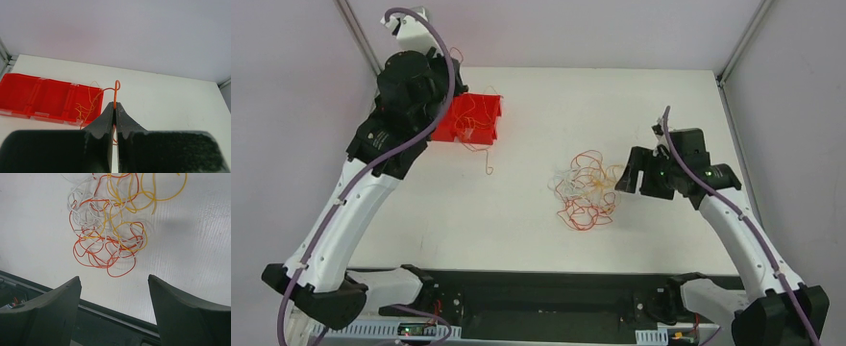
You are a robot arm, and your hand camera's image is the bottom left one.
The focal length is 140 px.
How far is it from the spot at pixel x=54, y=199 over to the black rail at pixel x=108, y=317 (inches)? Return JSON.
Answer:
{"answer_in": 12.5}
How much further away from here is the spot at pixel x=54, y=199 than the spot at pixel x=179, y=283 (inches)? Return JSON.
Answer:
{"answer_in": 2.6}
How far is the spot at pixel x=133, y=224 from where the picture was taken (inches)? Return JSON.
Answer:
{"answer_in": 10.4}
Quick sanity check: the spot at pixel x=83, y=286 more than 9.5 in out from the camera? Return JSON.
Answer:
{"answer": true}
